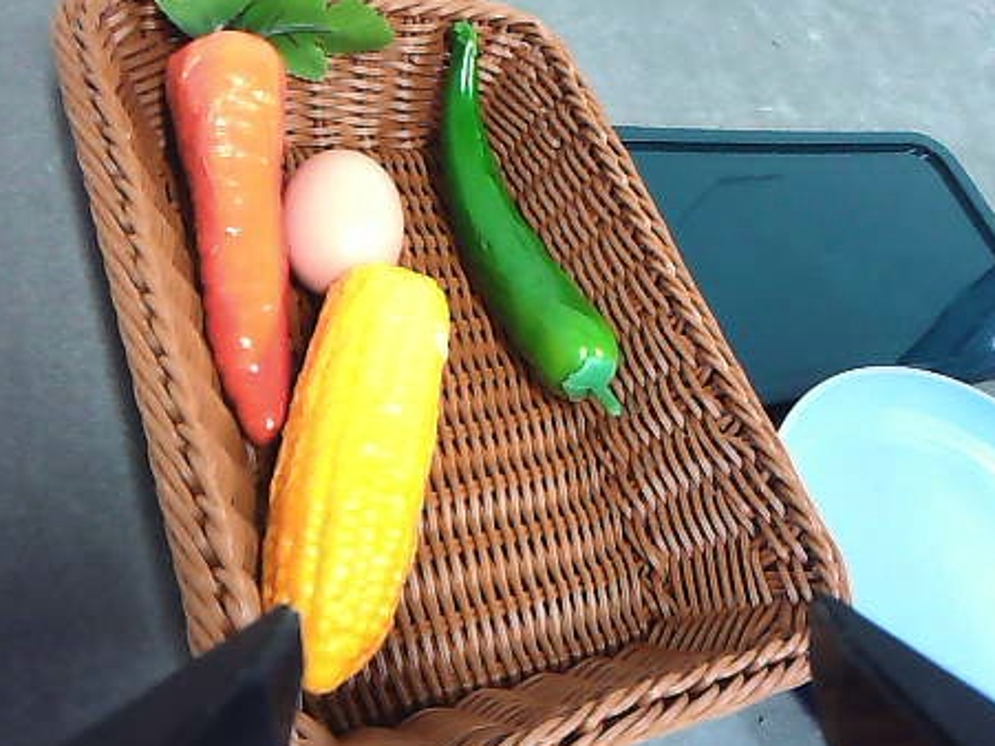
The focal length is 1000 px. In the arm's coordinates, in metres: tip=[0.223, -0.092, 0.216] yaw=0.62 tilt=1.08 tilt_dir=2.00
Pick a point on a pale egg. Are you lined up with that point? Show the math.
Pale egg: pixel (343, 219)
Where the gripper would land if lowered straight down: below the image
Offset right in the image ≈ -0.033 m
Offset up in the image ≈ 0.213 m
Image right, in the arm's axes = (cos(yaw), sin(yaw)) = (cos(0.62), sin(0.62)) = (0.814, 0.581)
Image up, in the arm's axes = (-sin(yaw), cos(yaw)) = (-0.581, 0.814)
Move = offset right * image right + offset up * image up = -0.033 * (0.814, 0.581) + 0.213 * (-0.581, 0.814) = (-0.151, 0.154) m
New position = tip + move = (0.223, -0.092) + (-0.151, 0.154) = (0.072, 0.062) m
Distance to move = sqrt((-0.151)^2 + 0.154^2) = 0.216 m
Lined up (within 0.02 m)? 0.216 >= 0.02, so no
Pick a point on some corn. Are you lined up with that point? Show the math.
Corn: pixel (360, 469)
Where the gripper would land if lowered straight down: below the image
Offset right in the image ≈ -0.014 m
Offset up in the image ≈ 0.112 m
Image right, in the arm's axes = (cos(yaw), sin(yaw)) = (cos(0.62), sin(0.62)) = (0.814, 0.581)
Image up, in the arm's axes = (-sin(yaw), cos(yaw)) = (-0.581, 0.814)
Move = offset right * image right + offset up * image up = -0.014 * (0.814, 0.581) + 0.112 * (-0.581, 0.814) = (-0.076, 0.083) m
New position = tip + move = (0.223, -0.092) + (-0.076, 0.083) = (0.147, -0.009) m
Distance to move = sqrt((-0.076)^2 + 0.083^2) = 0.113 m
Lined up (within 0.02 m)? 0.113 >= 0.02, so no
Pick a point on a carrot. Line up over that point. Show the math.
Carrot: pixel (234, 224)
Where the gripper would land if lowered straight down: below the image
Offset right in the image ≈ -0.067 m
Offset up in the image ≈ 0.197 m
Image right, in the arm's axes = (cos(yaw), sin(yaw)) = (cos(0.62), sin(0.62)) = (0.814, 0.581)
Image up, in the arm's axes = (-sin(yaw), cos(yaw)) = (-0.581, 0.814)
Move = offset right * image right + offset up * image up = -0.067 * (0.814, 0.581) + 0.197 * (-0.581, 0.814) = (-0.169, 0.121) m
New position = tip + move = (0.223, -0.092) + (-0.169, 0.121) = (0.054, 0.029) m
Distance to move = sqrt((-0.169)^2 + 0.121^2) = 0.208 m
Lined up already (within 0.02 m)? 0.208 >= 0.02, so no
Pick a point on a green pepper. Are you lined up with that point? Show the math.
Green pepper: pixel (519, 263)
Where the gripper would land if lowered straight down: below the image
Offset right in the image ≈ 0.035 m
Offset up in the image ≈ 0.228 m
Image right, in the arm's axes = (cos(yaw), sin(yaw)) = (cos(0.62), sin(0.62)) = (0.814, 0.581)
Image up, in the arm's axes = (-sin(yaw), cos(yaw)) = (-0.581, 0.814)
Move = offset right * image right + offset up * image up = 0.035 * (0.814, 0.581) + 0.228 * (-0.581, 0.814) = (-0.104, 0.206) m
New position = tip + move = (0.223, -0.092) + (-0.104, 0.206) = (0.119, 0.114) m
Distance to move = sqrt((-0.104)^2 + 0.206^2) = 0.231 m
Lined up (within 0.02 m)? 0.231 >= 0.02, so no
